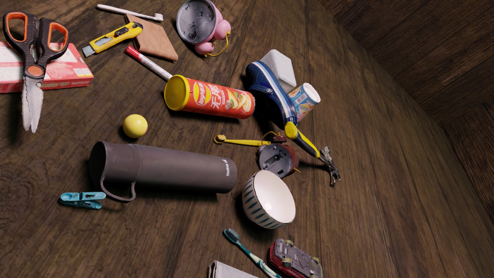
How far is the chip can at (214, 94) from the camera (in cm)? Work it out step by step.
Edges: (164, 90), (254, 108)
True span across the line of sight: about 20.3 cm
Span in pixels = sqrt((254 - 164)^2 + (108 - 90)^2) = 92 px
Focal length: about 350 px
Depth = focal length * true span / span in pixels = 350 * 20.3 / 92 = 77.2 cm
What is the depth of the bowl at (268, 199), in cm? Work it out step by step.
Edges: (267, 170), (267, 228)
True span across the line of sight: about 11.5 cm
Span in pixels = 228 - 170 = 58 px
Depth = focal length * true span / span in pixels = 350 * 11.5 / 58 = 69.4 cm
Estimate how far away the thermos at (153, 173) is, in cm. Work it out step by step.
Edges: (87, 167), (236, 180)
True span across the line of sight: about 24.3 cm
Span in pixels = sqrt((236 - 87)^2 + (180 - 167)^2) = 150 px
Depth = focal length * true span / span in pixels = 350 * 24.3 / 150 = 56.7 cm
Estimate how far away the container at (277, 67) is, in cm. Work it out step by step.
Edges: (268, 52), (296, 86)
True span across the line of sight: about 13.4 cm
Span in pixels = sqrt((296 - 268)^2 + (86 - 52)^2) = 44 px
Depth = focal length * true span / span in pixels = 350 * 13.4 / 44 = 106.6 cm
